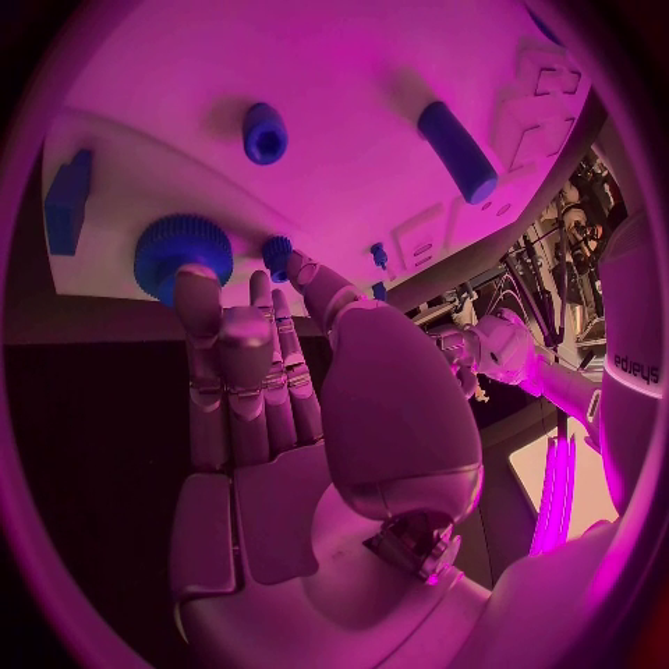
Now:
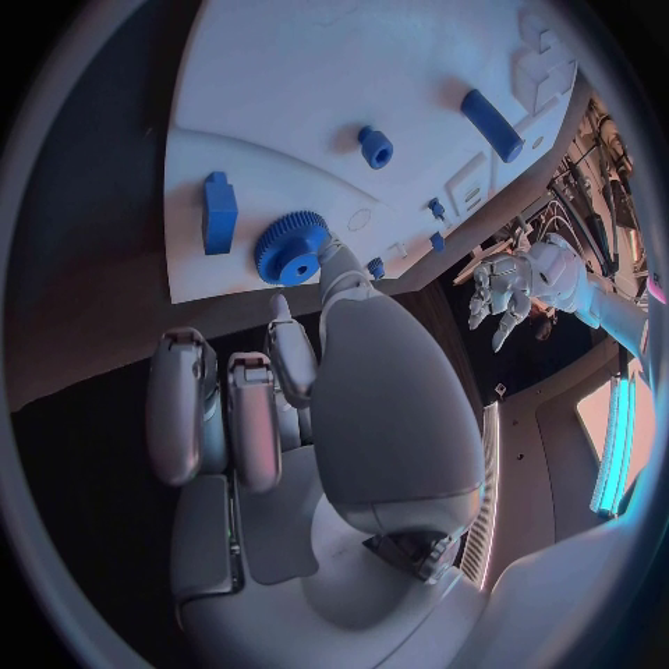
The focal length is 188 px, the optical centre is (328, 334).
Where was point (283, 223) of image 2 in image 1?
[167, 226]
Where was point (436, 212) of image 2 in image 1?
[378, 259]
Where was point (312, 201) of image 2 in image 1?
[201, 204]
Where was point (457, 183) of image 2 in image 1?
[407, 231]
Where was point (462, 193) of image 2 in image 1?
[411, 244]
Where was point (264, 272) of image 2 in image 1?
[142, 280]
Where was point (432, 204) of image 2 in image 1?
[375, 248]
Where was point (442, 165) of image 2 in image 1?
[390, 202]
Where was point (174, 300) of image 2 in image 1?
[60, 287]
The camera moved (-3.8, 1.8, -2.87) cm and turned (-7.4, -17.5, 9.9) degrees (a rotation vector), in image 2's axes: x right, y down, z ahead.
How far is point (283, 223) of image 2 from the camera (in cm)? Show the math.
Same point in image 1: (167, 226)
Lens distortion: too large to triangulate
Estimated depth ~ 11.4 cm
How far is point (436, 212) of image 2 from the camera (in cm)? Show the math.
Same point in image 1: (378, 259)
Lens distortion: too large to triangulate
Estimated depth ~ 17.4 cm
